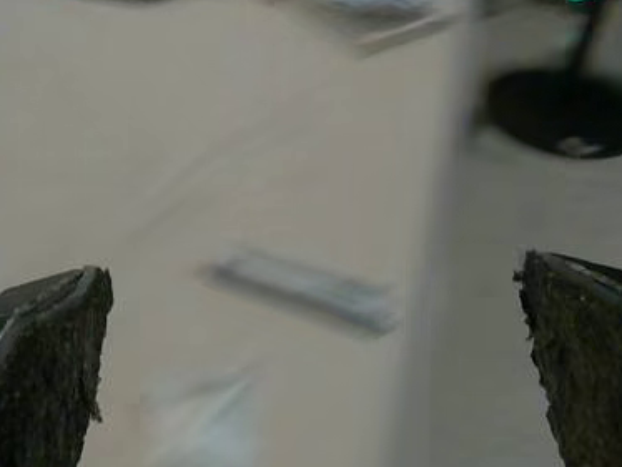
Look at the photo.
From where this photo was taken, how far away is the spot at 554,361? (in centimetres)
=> 10.1 cm.
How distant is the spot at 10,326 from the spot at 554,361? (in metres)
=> 0.074 m.
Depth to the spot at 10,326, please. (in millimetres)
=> 75 mm.
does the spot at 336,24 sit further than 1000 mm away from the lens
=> No.
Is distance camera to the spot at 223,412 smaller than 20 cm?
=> No.
